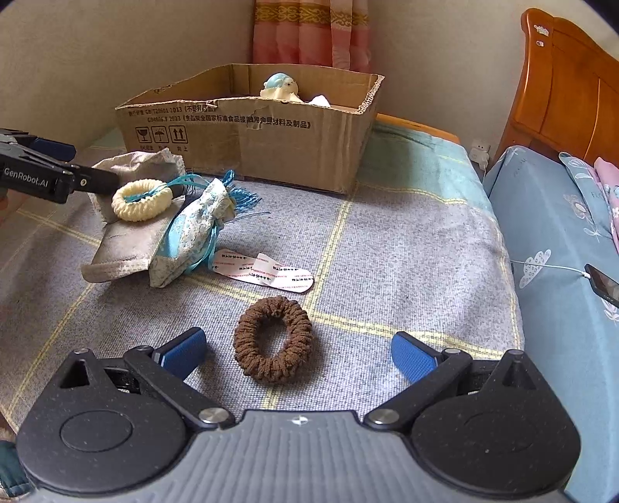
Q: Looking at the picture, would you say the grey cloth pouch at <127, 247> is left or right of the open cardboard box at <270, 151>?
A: left
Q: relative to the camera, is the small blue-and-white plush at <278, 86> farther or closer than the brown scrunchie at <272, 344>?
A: farther
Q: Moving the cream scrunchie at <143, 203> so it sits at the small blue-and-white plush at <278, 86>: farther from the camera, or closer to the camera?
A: farther
